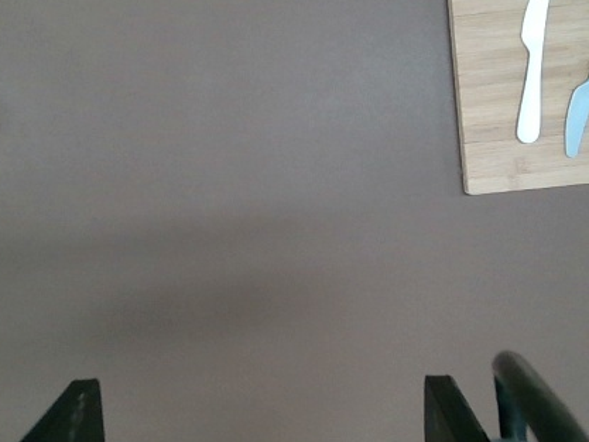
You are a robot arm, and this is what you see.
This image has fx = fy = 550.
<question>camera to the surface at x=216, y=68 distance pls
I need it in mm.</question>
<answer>It's 581 mm away.</answer>
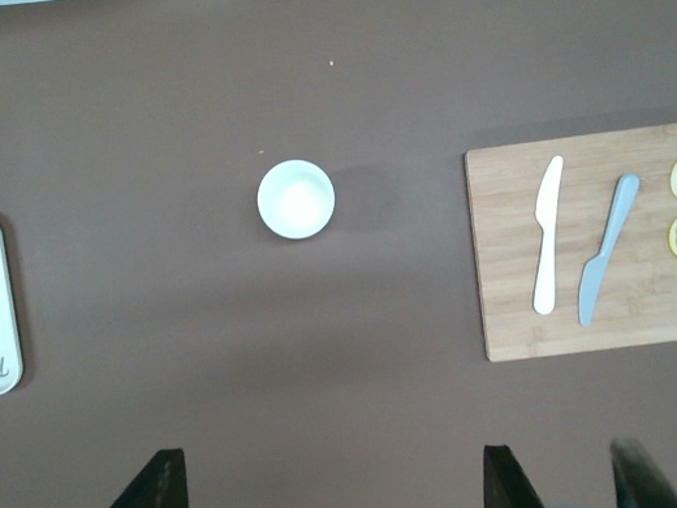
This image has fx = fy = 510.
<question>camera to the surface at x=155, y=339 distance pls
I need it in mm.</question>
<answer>It's 602 mm away.</answer>
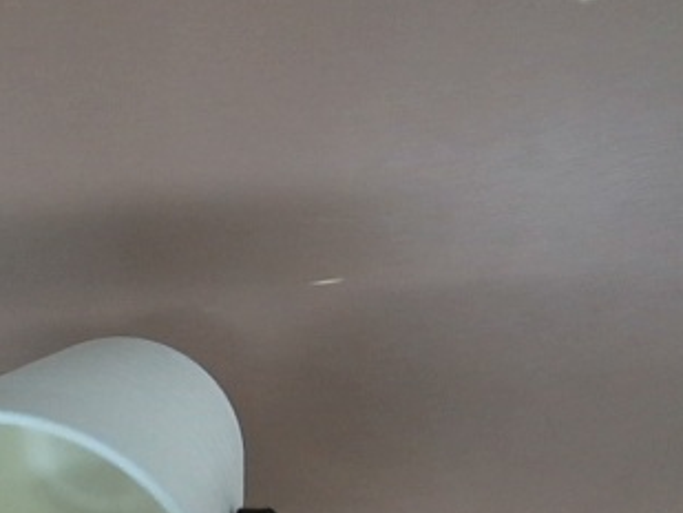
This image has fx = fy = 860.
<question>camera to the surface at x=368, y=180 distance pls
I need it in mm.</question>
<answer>It's 285 mm away.</answer>
